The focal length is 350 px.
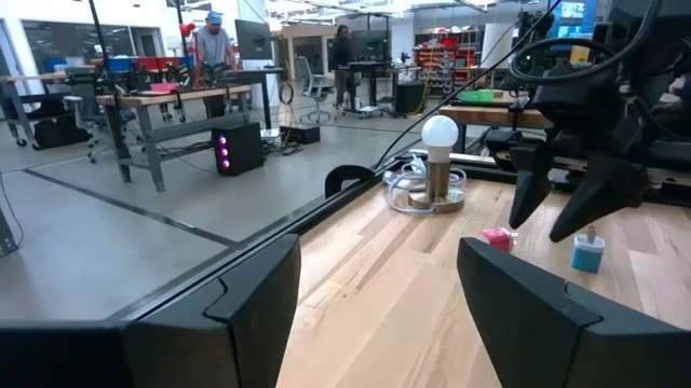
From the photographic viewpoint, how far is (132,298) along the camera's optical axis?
1.595 m

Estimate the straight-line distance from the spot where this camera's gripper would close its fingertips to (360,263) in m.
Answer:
0.347

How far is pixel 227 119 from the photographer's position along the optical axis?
3.339m

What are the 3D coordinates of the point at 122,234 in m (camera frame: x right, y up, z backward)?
(-1.434, -0.238, -2.207)

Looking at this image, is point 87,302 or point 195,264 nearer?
point 87,302

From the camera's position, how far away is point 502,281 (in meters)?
0.082

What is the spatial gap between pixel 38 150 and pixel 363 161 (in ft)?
13.781

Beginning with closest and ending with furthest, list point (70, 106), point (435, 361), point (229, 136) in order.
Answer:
1. point (435, 361)
2. point (229, 136)
3. point (70, 106)

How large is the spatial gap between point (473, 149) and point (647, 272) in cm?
174.6

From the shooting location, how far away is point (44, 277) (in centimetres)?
177.7

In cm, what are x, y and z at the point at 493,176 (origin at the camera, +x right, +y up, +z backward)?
(30.0, 4.3, -71.9)

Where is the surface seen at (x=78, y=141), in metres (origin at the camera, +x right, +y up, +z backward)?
(-3.426, 0.705, -4.395)

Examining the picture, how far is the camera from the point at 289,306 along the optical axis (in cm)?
9.2

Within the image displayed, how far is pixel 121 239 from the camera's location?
6.986 ft

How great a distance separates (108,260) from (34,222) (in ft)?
3.322

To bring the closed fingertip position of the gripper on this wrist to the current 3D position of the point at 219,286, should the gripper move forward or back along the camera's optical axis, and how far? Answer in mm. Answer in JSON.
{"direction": "back", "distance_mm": 38}

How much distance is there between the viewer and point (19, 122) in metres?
3.970

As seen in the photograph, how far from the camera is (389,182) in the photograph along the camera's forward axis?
0.682 meters

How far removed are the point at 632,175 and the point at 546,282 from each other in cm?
27.2

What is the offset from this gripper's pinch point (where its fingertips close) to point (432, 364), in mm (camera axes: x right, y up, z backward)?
(62, -124, -187)

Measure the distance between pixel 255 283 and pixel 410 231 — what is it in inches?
18.44

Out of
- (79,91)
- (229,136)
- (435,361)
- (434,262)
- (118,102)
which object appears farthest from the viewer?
(79,91)

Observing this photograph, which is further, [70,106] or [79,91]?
[70,106]

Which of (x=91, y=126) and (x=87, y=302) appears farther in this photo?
(x=91, y=126)

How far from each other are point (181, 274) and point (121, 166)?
196.1 cm

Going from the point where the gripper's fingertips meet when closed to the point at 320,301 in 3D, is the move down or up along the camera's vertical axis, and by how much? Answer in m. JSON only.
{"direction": "down", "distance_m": 0.094}

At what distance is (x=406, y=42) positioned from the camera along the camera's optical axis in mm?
4645
